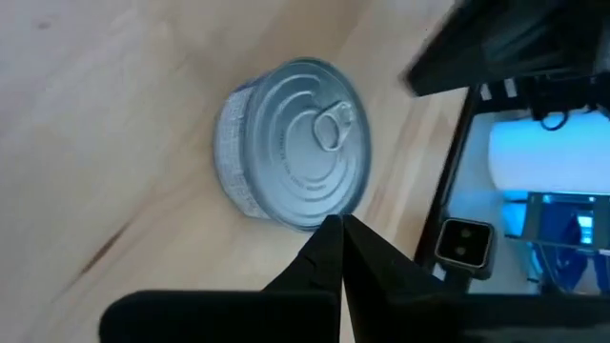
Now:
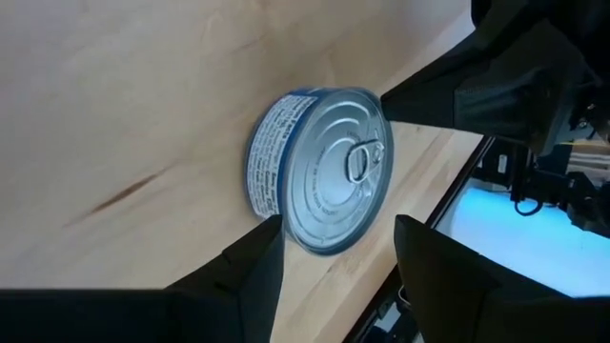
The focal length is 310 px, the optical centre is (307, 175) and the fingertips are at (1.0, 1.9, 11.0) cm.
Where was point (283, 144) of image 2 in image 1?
[236, 143]
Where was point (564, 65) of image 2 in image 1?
out of view
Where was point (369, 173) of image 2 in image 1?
[344, 135]
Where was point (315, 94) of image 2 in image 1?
[255, 83]
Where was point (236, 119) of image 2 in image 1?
[193, 141]
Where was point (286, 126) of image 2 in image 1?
[235, 125]
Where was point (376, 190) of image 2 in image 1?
[361, 147]
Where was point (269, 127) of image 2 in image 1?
[223, 132]
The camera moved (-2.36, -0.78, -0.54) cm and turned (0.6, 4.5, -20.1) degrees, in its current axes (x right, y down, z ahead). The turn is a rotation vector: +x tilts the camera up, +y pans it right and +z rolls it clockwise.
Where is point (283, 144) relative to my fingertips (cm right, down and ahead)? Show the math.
In image 1: (236, 143)
Lens distortion: small
Without the rotation = (236, 143) rotated by (-0.6, -4.5, 20.1) degrees = (226, 118)
Disparity in x = 226 − 283 = -57 px
Pixels from centre = 226 − 307 = -81 px
Depth = (focal length × move right − pixels from centre × move ahead) ÷ disparity = (310 × (-2.36) − (-81) × (-0.54)) ÷ (-57) = (-731.6 − 43.74) ÷ (-57) = -775.34 ÷ (-57) = 13.6 cm
Right of the camera = (x − centre x) × depth ÷ focal length = (283 − 307) × 13.6 ÷ 310 = -1.1 cm
Down from the camera = (y − centre y) × depth ÷ focal length = (144 − 175) × 13.6 ÷ 310 = -1.4 cm
Offset = (right, down, depth) − fingertips = (-1.1, -1.4, 13.6) − (1.0, 1.9, 11.0) = (-2.1, -3.3, 2.6) cm
If I closed now, would that point be between the fingertips? no
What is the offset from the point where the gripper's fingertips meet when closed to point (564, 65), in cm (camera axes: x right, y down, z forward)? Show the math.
In image 1: out of view, so can't triangulate
Depth by eye ≈ 13.3 cm
Right of the camera ≈ 11.2 cm
Down from the camera ≈ -4.8 cm
Offset = (right, down, depth) − fingertips = (11.2, -4.8, 13.3) − (1.0, 1.9, 11.0) = (10.2, -6.7, 2.3) cm
If I closed now, would that point be between the fingertips? no
